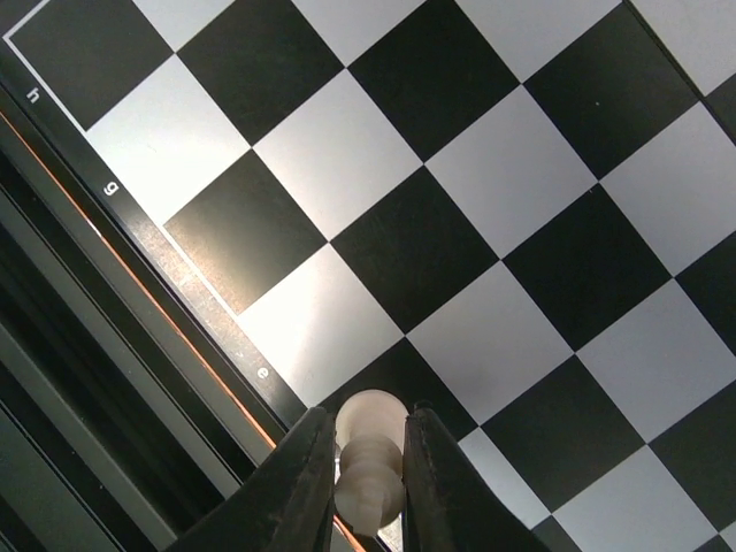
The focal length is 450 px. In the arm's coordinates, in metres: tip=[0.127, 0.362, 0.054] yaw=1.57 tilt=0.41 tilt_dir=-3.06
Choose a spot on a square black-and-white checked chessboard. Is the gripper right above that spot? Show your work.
Square black-and-white checked chessboard: at (461, 206)
Where the gripper would land: (373, 434)
Offset right in the picture ≈ 0.021 m
Offset up in the picture ≈ 0.051 m
Picture right, in the arm's axes = (cos(yaw), sin(yaw)) = (cos(1.57), sin(1.57)) = (0.001, 1.000)
Picture up, in the arm's axes = (-sin(yaw), cos(yaw)) = (-1.000, 0.001)
Move = offset right × picture right + offset up × picture up = 0.021 × (0.001, 1.000) + 0.051 × (-1.000, 0.001) = (-0.051, 0.021) m
New position = tip + move = (0.127, 0.362) + (-0.051, 0.021) = (0.076, 0.383) m
Distance to move = √((-0.051)² + 0.021²) = 0.055 m
Lined up (within 0.02 m)? 0.055 ≥ 0.02, so no
